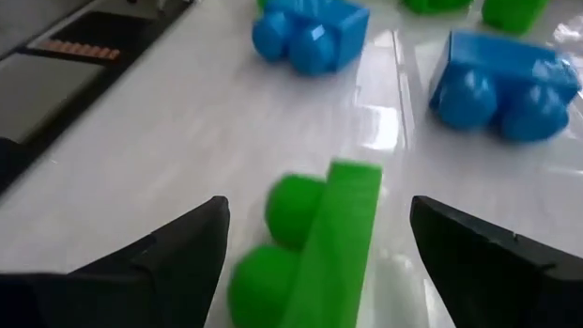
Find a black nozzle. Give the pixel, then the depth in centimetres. I can't tell, because I don't see any black nozzle.
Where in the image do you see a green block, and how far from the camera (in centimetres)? (x=320, y=232), 9.2 centimeters
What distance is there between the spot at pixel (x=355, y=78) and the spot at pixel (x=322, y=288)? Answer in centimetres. 15.9 centimeters
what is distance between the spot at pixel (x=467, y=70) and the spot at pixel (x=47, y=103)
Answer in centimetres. 24.2 centimeters
